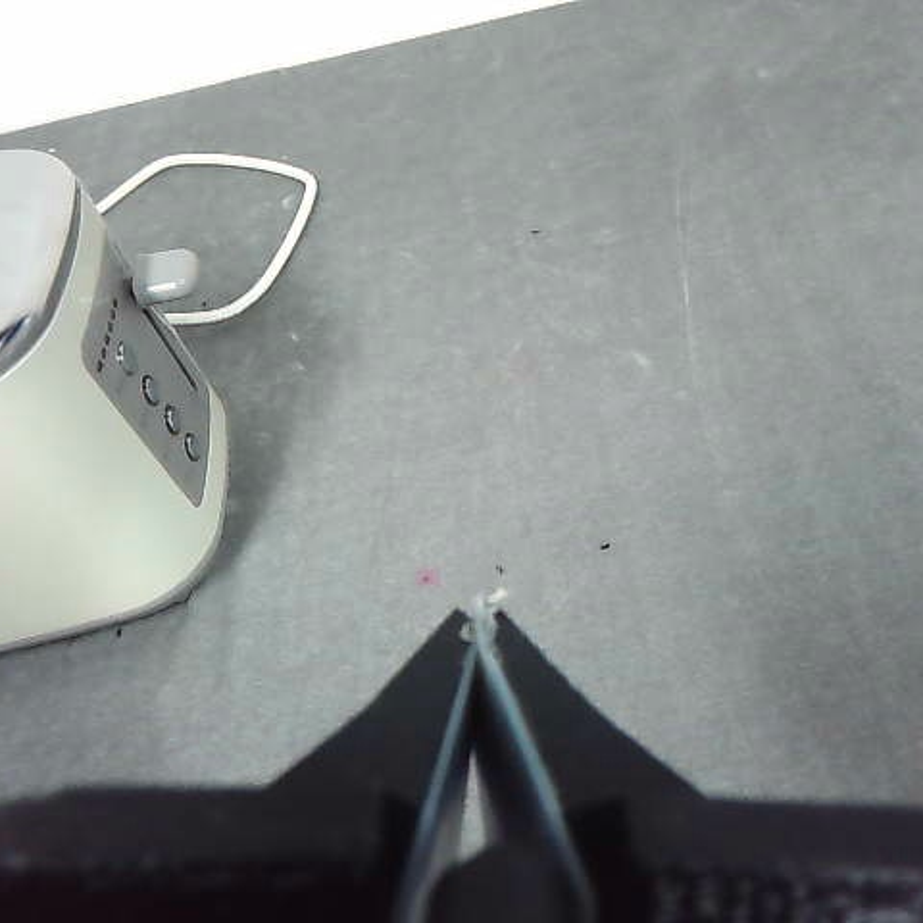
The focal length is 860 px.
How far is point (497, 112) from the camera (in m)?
0.650
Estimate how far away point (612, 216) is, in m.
0.560
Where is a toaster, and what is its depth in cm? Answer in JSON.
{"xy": [47, 450], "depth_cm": 33.4}
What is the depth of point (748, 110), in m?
0.600
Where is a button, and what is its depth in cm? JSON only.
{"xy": [124, 350], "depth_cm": 36.5}
